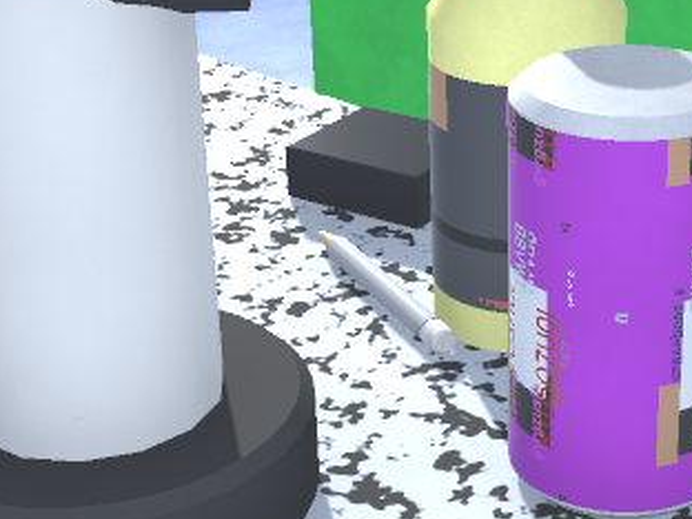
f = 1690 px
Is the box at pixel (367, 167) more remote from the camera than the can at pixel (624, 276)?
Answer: yep
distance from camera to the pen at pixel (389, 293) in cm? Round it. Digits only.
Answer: 60
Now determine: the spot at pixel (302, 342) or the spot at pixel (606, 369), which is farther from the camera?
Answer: spot at pixel (302, 342)
